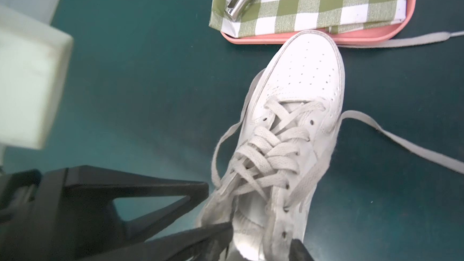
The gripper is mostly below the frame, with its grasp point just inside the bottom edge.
<question>Is the tool tip left of the checked cloth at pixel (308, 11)? True or false?</question>
<answer>True</answer>
<question>Is the tool tip left of the pink tray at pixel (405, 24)? True or false?</question>
<answer>True</answer>
<question>wrist camera vertical offset from the gripper axis to the pink tray
Use centimetres.</question>
<answer>Up 11.3 cm</answer>
